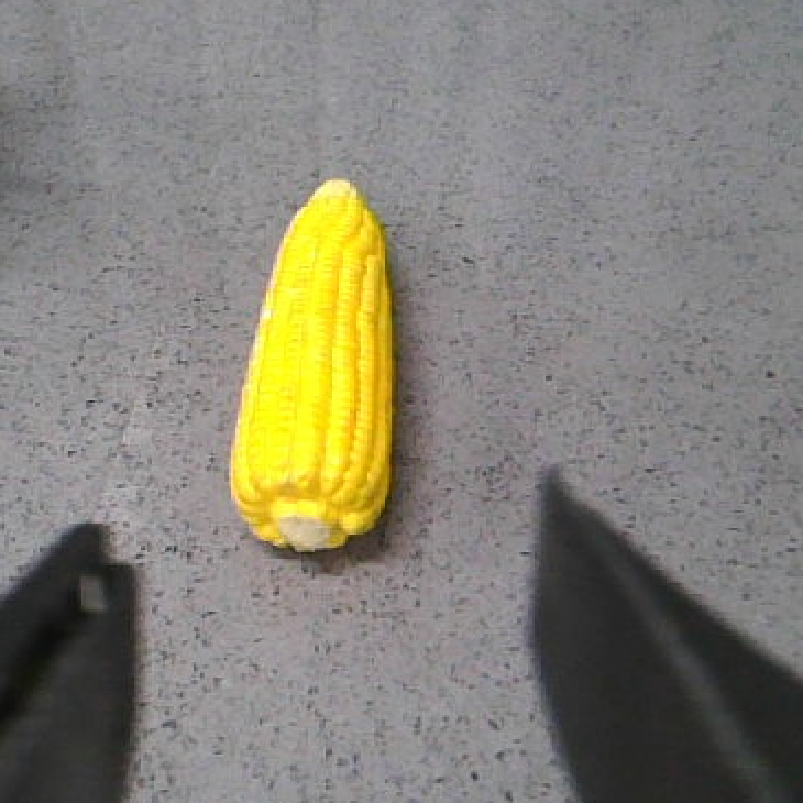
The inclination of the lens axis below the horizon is 46°.
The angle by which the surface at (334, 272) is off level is 6°.
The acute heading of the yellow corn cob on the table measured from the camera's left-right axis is 90°.
